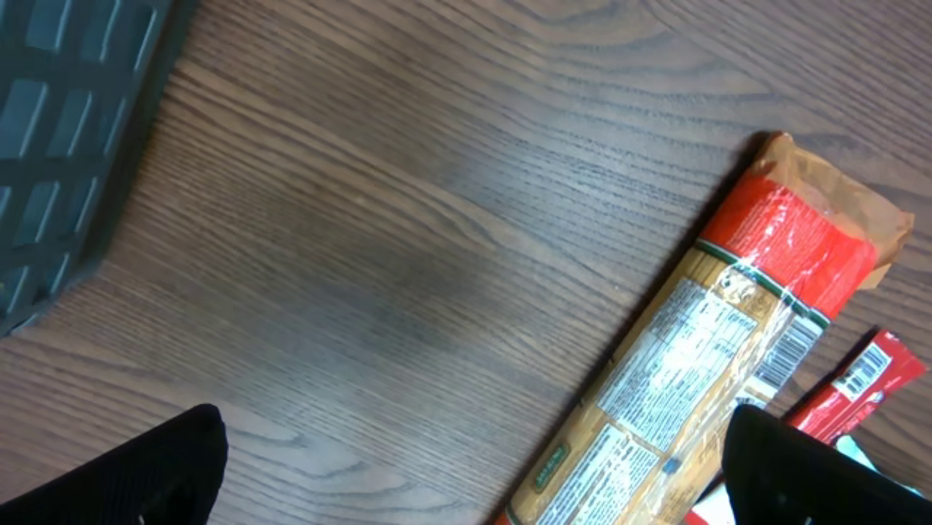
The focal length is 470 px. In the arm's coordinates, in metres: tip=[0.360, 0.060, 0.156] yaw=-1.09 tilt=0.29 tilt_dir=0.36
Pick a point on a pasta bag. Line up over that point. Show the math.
Pasta bag: pixel (699, 363)
Spot straight below the gripper: (454, 276)
Offset right in the image ≈ 0.122 m
Offset up in the image ≈ -0.037 m
Image right, in the arm's axes = (cos(yaw), sin(yaw)) = (cos(-1.09), sin(-1.09)) = (0.462, -0.887)
Image up, in the arm's axes = (-sin(yaw), cos(yaw)) = (0.887, 0.462)
Move = offset right * image right + offset up * image up = 0.122 * (0.462, -0.887) + (-0.037) * (0.887, 0.462) = (0.024, -0.125) m
New position = tip + move = (0.360, 0.060) + (0.024, -0.125) = (0.384, -0.065) m
Distance to move = sqrt(0.024^2 + (-0.125)^2) = 0.127 m
Already lined up (within 0.02 m)? 0.127 >= 0.02, so no
